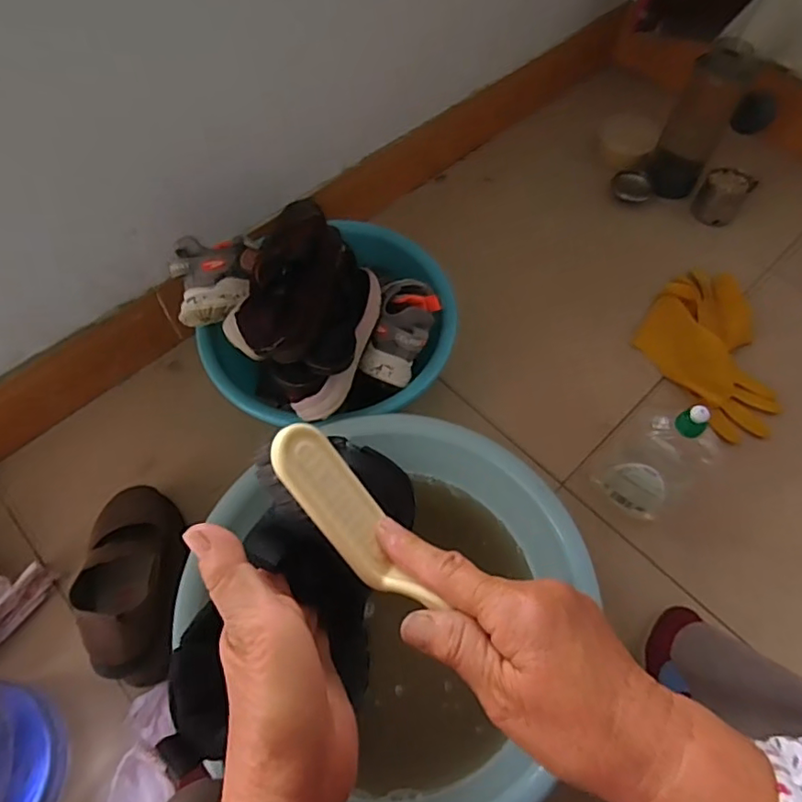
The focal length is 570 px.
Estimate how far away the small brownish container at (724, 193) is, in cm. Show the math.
Opposite edges: (738, 170), (702, 223)
Real span across the view ≈ 12.4 cm
Span in the image = √((738 − 702)² + (223 − 170)²) = 64 px
Distance = focal length × real span / span in the image = 570 × 12.4 / 64 = 110.4 cm
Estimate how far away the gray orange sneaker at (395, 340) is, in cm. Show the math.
Opposite edges: (419, 281), (377, 380)
Real span across the view ≈ 14.5 cm
Span in the image = √((419 − 377)² + (380 − 281)²) = 108 px
Distance = focal length × real span / span in the image = 570 × 14.5 / 108 = 76.5 cm
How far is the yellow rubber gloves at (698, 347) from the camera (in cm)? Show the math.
Opposite edges: (663, 288), (779, 413)
Real span across the view ≈ 28.8 cm
Span in the image = √((779 − 663)² + (413 − 288)²) = 171 px
Distance = focal length × real span / span in the image = 570 × 28.8 / 171 = 96.0 cm
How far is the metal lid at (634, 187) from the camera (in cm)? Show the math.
Opposite edges: (610, 187), (651, 187)
Real span across the view ≈ 8.3 cm
Span in the image = 651 − 610 = 41 px
Distance = focal length × real span / span in the image = 570 × 8.3 / 41 = 115.4 cm
